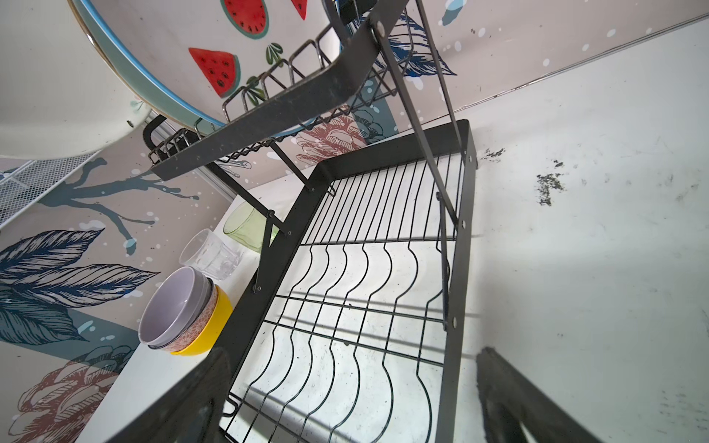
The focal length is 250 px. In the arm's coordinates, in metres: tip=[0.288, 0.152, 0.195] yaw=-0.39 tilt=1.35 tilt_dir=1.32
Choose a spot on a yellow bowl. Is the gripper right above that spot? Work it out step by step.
Yellow bowl: pixel (203, 343)
Spot straight below the gripper: (464, 437)
Error right in the image: about -0.347 m
Error up in the image: about 0.130 m
Image right, in the arm's axes = (cos(yaw), sin(yaw)) = (cos(-0.39), sin(-0.39)) = (0.925, -0.380)
Image up, in the arm's axes = (-sin(yaw), cos(yaw)) = (0.380, 0.925)
Move = error right * image right + error up * image up = -0.347 * (0.925, -0.380) + 0.130 * (0.380, 0.925) = (-0.272, 0.252) m
New position = tip + move = (0.288, 0.152) + (-0.272, 0.252) = (0.016, 0.404) m
Length of the move = sqrt((-0.272)^2 + 0.252^2) = 0.371 m
Lined up (within 0.02 m)? 0.371 >= 0.02, so no
